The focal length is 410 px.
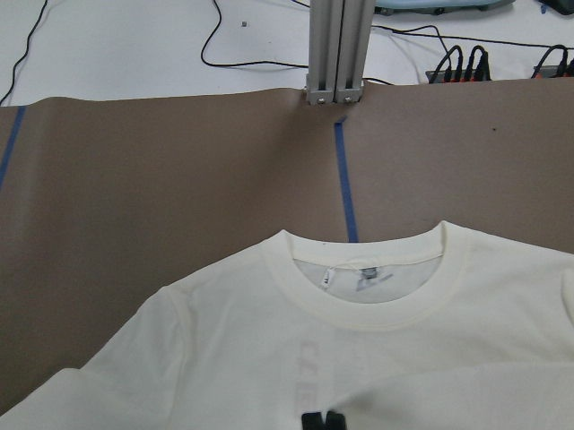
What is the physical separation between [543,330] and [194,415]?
324 millimetres

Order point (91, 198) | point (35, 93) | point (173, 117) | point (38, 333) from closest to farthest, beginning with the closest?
point (38, 333), point (91, 198), point (173, 117), point (35, 93)

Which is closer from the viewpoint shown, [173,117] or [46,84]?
[173,117]

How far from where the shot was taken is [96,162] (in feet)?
1.598

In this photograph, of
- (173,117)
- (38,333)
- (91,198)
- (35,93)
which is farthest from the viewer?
(35,93)

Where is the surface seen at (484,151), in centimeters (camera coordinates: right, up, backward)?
(22.8, 7.2, -48.0)

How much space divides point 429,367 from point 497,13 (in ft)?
2.213

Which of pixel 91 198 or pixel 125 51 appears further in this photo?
pixel 125 51

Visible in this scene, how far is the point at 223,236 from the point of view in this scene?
43.9cm

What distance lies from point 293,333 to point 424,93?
1.120ft

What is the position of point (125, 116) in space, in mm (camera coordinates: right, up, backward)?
(-204, 121, -519)

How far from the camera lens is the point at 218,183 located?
47.0 cm

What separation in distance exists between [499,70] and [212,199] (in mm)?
531

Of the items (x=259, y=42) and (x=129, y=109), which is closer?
(x=129, y=109)

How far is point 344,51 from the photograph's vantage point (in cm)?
45.2

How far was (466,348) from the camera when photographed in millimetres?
377

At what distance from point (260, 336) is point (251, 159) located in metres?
0.203

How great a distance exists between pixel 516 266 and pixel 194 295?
0.319 meters

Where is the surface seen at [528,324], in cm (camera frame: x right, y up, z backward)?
(22.3, -10.3, -38.4)

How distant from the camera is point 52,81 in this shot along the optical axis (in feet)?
2.297

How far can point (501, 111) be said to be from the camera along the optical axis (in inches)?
19.97

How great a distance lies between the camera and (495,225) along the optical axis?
43.5 centimetres

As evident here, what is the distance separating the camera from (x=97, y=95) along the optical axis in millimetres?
682
